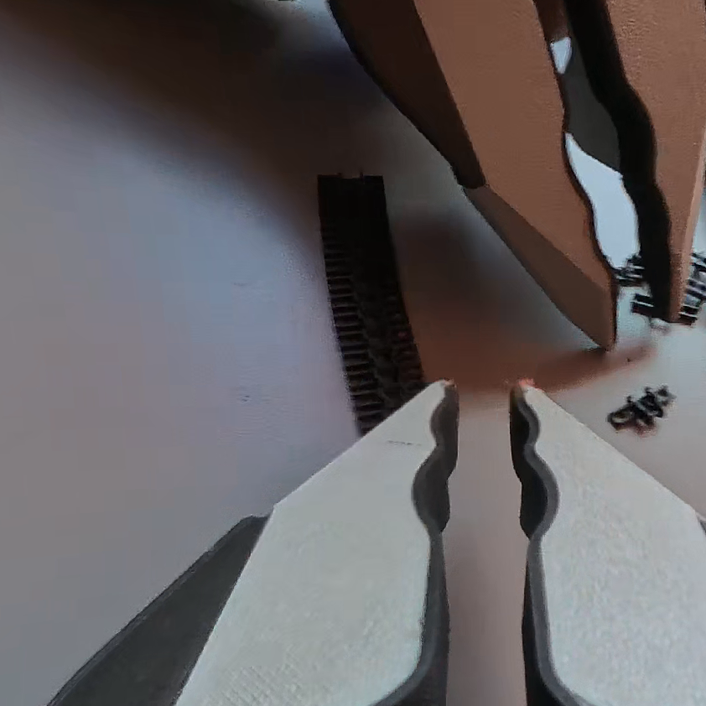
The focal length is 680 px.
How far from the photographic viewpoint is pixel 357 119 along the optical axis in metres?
0.245

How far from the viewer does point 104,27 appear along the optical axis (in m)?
0.268

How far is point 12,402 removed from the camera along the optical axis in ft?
0.622

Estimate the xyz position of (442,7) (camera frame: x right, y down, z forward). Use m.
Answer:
(0.021, -0.071, 0.153)

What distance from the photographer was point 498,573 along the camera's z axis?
158mm

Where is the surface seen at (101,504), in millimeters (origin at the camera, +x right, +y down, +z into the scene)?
(-57, 38, 173)

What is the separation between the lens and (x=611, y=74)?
0.163m

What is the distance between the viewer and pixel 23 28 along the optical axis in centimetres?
26.6

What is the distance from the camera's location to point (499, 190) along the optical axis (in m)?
0.162

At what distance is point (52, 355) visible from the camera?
197 millimetres

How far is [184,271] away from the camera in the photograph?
21.2 cm
